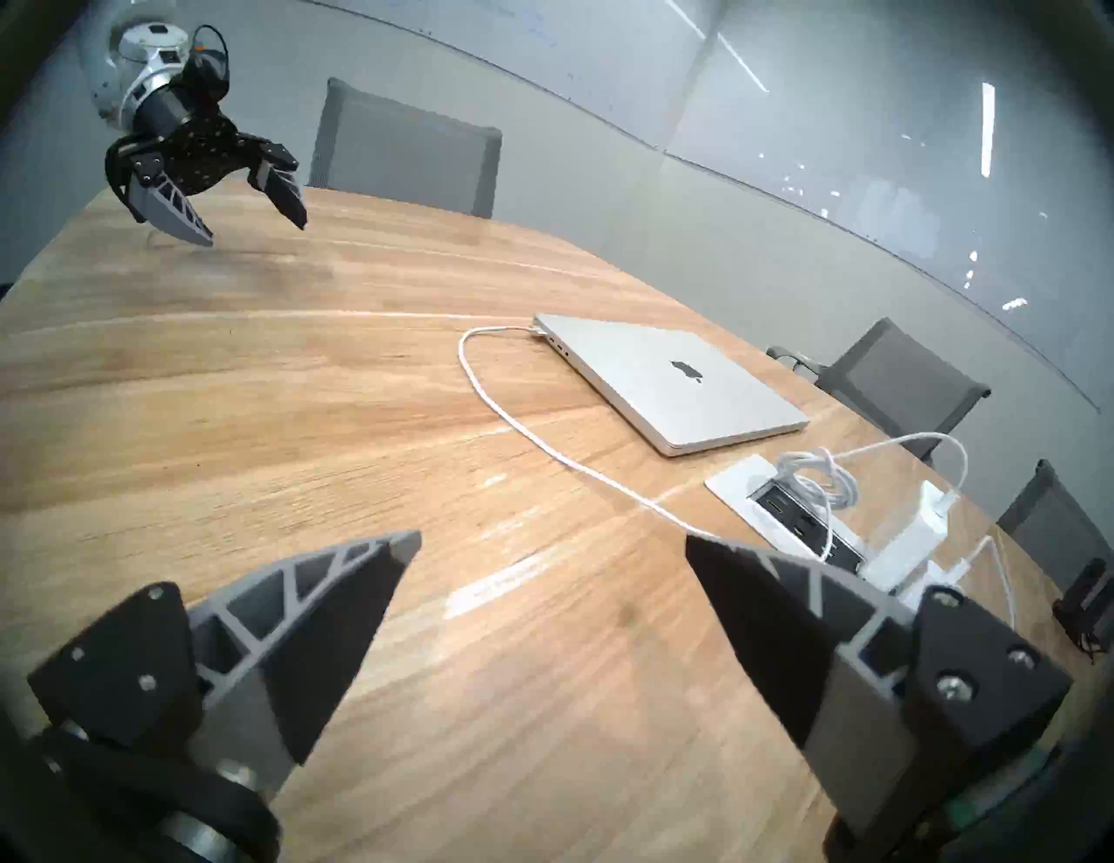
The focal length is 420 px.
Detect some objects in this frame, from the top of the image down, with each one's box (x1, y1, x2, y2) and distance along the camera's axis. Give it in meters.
gray mesh chair: [309, 78, 502, 218]; 0.892 m
silver laptop: [535, 314, 808, 456]; 0.420 m
gray mesh chair: [766, 318, 991, 462]; 1.188 m
white charging cable: [775, 432, 968, 561]; 0.317 m
white power adapter: [858, 481, 957, 592]; 0.264 m
table power socket: [753, 481, 863, 572]; 0.345 m
white power adapter: [898, 559, 966, 613]; 0.265 m

